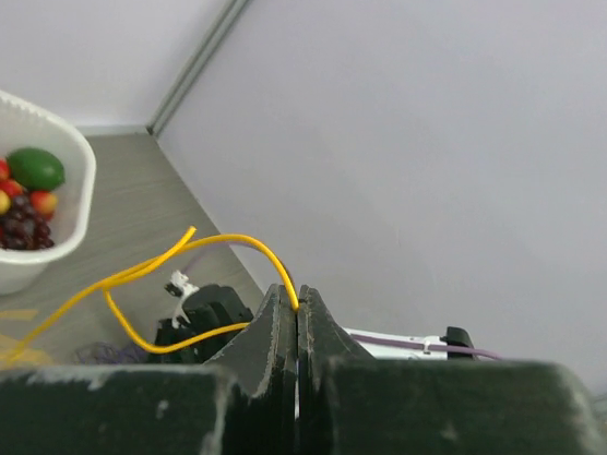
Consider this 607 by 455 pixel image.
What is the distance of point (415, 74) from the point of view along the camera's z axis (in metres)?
0.747

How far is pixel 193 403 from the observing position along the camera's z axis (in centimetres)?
3.2

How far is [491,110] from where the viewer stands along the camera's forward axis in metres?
0.699

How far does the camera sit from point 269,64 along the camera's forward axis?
88.9cm

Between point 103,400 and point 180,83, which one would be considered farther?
point 180,83

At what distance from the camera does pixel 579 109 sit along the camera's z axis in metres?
0.638

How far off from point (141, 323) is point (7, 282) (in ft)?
0.725

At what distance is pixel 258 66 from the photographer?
90.1cm

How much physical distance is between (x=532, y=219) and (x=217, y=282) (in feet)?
1.985

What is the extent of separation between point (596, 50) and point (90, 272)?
2.799ft

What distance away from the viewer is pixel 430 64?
73.1cm

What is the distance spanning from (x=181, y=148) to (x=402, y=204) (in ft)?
1.846

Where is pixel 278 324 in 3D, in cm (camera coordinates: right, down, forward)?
(-0.6, 2.3, 10.2)

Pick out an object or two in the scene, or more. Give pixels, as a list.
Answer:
- yellow cable (228, 240)

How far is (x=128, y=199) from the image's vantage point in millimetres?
876

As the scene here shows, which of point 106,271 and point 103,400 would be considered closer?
point 103,400

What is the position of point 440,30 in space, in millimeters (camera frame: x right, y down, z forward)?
(226, -326, 712)

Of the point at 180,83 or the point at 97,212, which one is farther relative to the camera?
the point at 180,83
